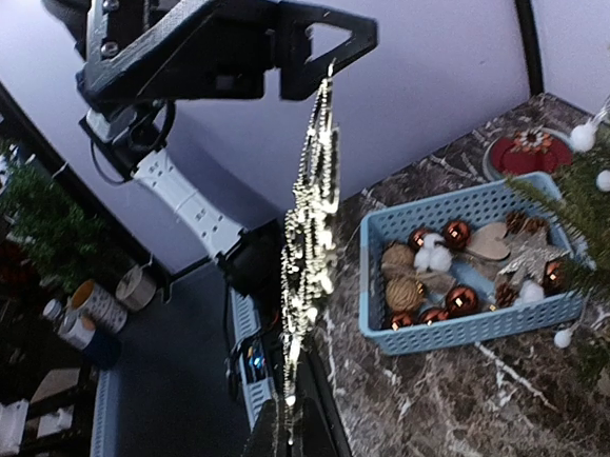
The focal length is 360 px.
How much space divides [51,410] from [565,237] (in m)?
1.057

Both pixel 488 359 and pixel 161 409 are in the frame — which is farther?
pixel 161 409

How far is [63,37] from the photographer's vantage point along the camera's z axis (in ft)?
1.478

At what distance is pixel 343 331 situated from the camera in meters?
0.518

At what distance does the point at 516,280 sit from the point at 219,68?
411mm

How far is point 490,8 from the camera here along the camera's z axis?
0.607m

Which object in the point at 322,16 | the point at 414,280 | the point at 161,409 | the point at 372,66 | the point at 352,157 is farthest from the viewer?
the point at 352,157

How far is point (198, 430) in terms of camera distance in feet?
1.599

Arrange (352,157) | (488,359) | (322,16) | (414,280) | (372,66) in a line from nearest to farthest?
1. (322,16)
2. (488,359)
3. (414,280)
4. (372,66)
5. (352,157)

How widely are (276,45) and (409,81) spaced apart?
58.2 centimetres

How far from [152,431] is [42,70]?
65.8 centimetres

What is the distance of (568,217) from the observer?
0.206 meters

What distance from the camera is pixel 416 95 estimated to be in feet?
2.258

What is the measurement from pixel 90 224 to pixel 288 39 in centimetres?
62.4

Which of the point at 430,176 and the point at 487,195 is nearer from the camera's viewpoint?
the point at 487,195

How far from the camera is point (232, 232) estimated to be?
20.34 inches

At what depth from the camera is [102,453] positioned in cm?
50.8

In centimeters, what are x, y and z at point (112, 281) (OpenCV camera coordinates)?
(-44.4, 12.3, 74.5)

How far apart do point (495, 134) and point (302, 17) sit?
66.0 cm

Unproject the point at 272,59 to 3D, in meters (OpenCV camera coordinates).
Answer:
(-0.017, -0.090, 0.177)

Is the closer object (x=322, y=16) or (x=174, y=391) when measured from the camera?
(x=322, y=16)

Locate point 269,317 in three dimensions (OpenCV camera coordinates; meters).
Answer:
(-0.060, 0.149, 0.591)

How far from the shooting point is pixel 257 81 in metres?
0.185
